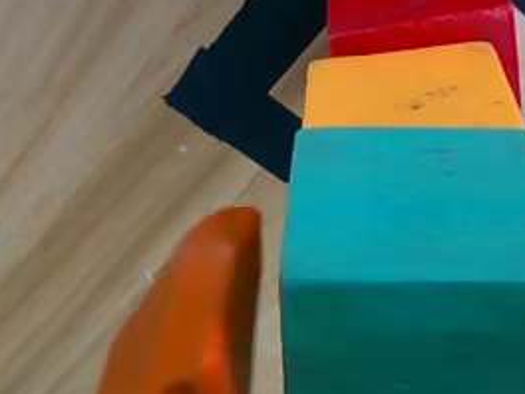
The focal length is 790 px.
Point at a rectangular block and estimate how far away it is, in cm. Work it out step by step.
Pixel: (452, 84)
Opposite edges: (309, 85), (508, 85)
Size in pixels = 508 - 309 = 199 px
Physical size ≈ 3.8 cm
Depth = focal length × physical size / size in pixels = 790 × 3.8 / 199 = 15.1 cm
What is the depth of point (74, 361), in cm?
27.1
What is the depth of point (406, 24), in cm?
16.5
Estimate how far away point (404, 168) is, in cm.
11.8
